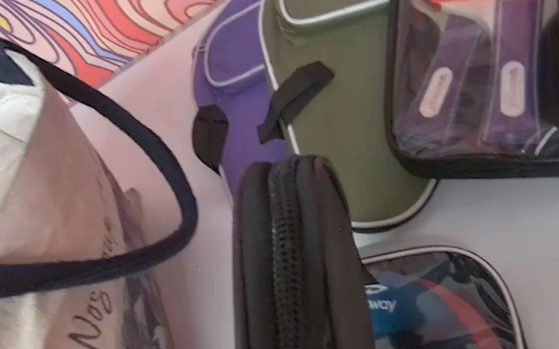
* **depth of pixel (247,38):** 0.485 m.
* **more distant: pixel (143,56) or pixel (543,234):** Pixel (143,56).
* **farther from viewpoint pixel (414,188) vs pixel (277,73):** Pixel (277,73).
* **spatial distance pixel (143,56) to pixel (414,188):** 0.463 m.
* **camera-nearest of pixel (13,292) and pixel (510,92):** Pixel (13,292).
